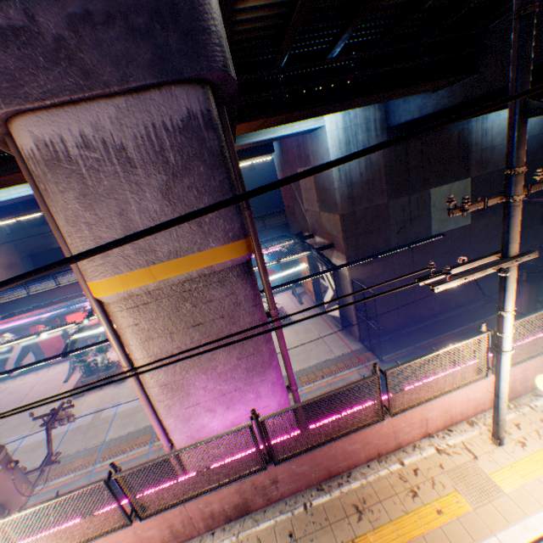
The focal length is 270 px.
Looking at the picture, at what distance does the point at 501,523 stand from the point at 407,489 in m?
1.39

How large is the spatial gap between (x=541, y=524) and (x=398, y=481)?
6.91 ft

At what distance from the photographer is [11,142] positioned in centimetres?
458

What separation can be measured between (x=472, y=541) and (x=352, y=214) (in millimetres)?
14252

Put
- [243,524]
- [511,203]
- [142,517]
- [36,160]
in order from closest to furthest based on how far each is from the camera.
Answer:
[511,203], [36,160], [142,517], [243,524]

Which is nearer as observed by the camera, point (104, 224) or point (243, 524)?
point (104, 224)

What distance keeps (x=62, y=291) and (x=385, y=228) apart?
91.1ft

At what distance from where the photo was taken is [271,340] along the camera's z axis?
650 cm

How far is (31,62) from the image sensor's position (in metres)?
3.96

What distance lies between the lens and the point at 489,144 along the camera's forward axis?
1702cm

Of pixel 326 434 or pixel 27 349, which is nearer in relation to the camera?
pixel 326 434

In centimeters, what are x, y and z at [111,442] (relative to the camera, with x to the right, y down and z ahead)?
(-936, 1000, 1588)

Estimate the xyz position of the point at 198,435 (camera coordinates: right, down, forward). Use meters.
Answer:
(-1.80, 4.02, 6.66)

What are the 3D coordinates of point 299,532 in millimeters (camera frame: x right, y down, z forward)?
(511, 4831, 5027)

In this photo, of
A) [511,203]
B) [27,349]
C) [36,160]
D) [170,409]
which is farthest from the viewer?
[27,349]

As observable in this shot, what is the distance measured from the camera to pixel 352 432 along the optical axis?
5398 mm

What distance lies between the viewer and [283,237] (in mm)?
23969

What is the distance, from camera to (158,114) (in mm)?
4559

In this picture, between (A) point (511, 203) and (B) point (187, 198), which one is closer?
(A) point (511, 203)

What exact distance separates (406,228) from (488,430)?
44.7ft

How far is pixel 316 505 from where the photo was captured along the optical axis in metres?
5.36

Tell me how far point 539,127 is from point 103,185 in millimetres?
25068

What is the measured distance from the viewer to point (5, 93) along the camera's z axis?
3.99 meters
